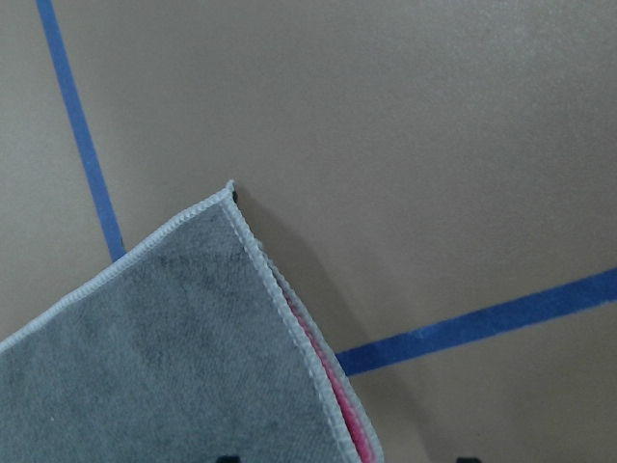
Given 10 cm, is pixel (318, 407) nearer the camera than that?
No
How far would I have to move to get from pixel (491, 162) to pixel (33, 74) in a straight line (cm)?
24.2 cm
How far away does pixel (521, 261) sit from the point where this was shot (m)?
0.157 m
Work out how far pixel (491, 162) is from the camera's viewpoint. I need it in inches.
6.3 in
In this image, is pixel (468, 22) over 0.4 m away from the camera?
No
